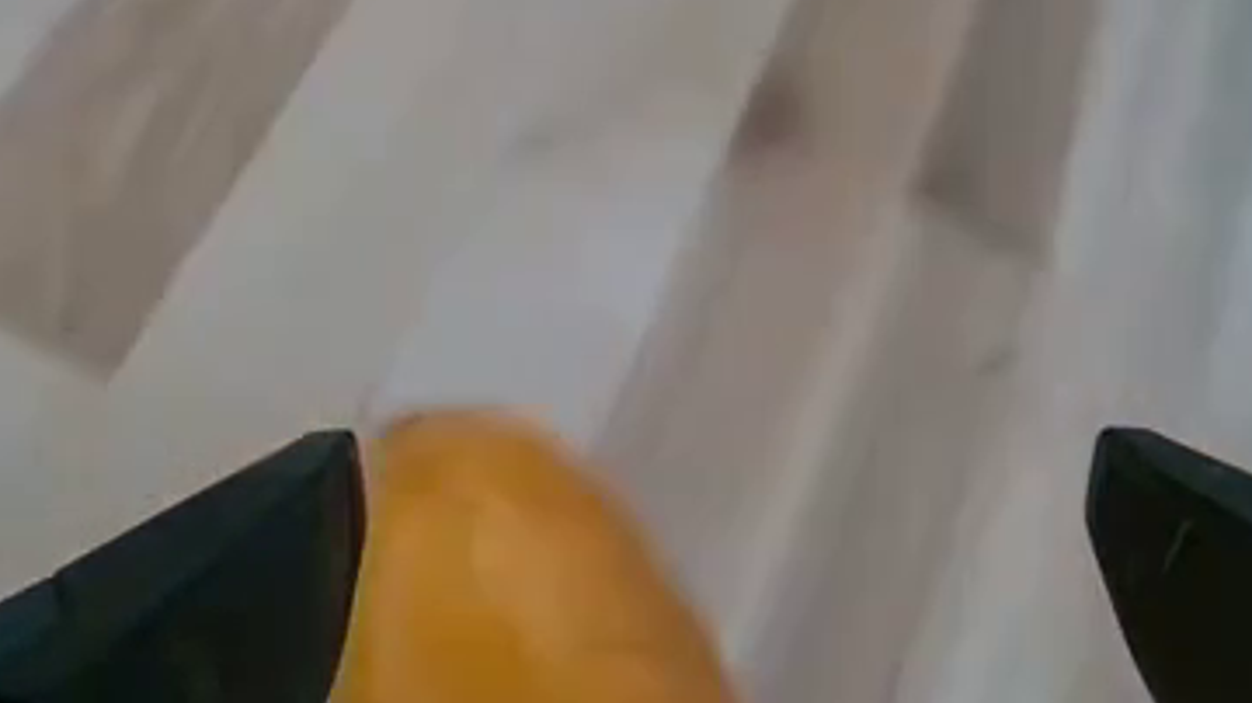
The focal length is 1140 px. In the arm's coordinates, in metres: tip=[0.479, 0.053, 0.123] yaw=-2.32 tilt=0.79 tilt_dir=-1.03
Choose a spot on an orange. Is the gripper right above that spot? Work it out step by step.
Orange: at (533, 669)
Spot straight below the gripper: (574, 573)
Offset right in the picture ≈ -0.006 m
Offset up in the picture ≈ -0.014 m
Picture right, in the arm's axes = (cos(yaw), sin(yaw)) = (cos(-2.32), sin(-2.32)) = (-0.681, -0.732)
Picture up, in the arm's axes = (-sin(yaw), cos(yaw)) = (0.732, -0.681)
Move = offset right × picture right + offset up × picture up = -0.006 × (-0.681, -0.732) + (-0.014) × (0.732, -0.681) = (-0.006, 0.014) m
Target = tip + move = (0.479, 0.053) + (-0.006, 0.014) = (0.473, 0.067) m
Length of the move = √((-0.006)² + 0.014²) = 0.015 m
Lined up (within 0.02 m)? 0.015 < 0.02, so yes
